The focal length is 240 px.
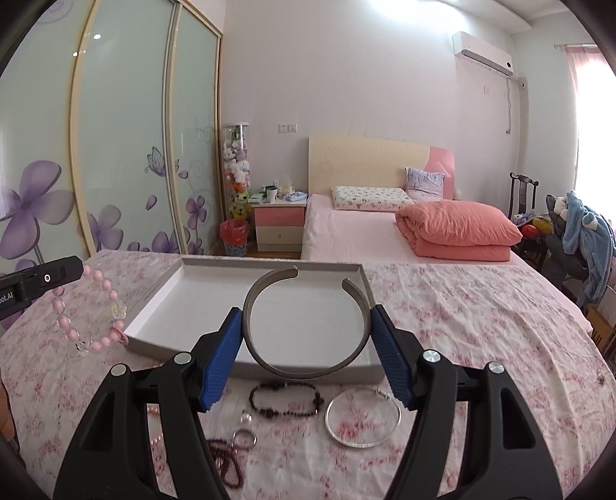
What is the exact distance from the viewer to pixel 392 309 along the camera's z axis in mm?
326

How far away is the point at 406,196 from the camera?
1.823 m

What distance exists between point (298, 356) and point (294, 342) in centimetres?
2.2

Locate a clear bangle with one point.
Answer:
(362, 417)

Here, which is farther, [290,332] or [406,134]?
[406,134]

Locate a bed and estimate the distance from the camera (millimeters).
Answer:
(366, 235), 1370 millimeters

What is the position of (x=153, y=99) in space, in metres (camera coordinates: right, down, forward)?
(-0.955, -0.936, 1.021)

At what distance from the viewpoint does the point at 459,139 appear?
6.305ft

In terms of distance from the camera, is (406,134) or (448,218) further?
(406,134)

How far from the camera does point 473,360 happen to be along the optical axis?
0.217 meters

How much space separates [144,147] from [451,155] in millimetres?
2588

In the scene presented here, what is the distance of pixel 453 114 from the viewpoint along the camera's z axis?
1.819 m

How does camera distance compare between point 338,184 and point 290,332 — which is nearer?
point 290,332

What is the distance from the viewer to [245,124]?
186.9 centimetres

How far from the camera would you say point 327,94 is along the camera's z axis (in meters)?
1.857

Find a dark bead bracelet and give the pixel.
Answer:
[285, 398]

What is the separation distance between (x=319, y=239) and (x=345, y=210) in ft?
1.828

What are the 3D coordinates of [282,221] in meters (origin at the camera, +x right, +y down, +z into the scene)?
(-0.214, -0.240, 2.015)

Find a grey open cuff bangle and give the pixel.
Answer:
(304, 367)

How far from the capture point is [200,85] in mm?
1495

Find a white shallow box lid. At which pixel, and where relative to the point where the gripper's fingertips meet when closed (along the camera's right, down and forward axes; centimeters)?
(169,296), offset (-22.8, 4.1, 21.1)

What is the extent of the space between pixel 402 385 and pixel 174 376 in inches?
3.05
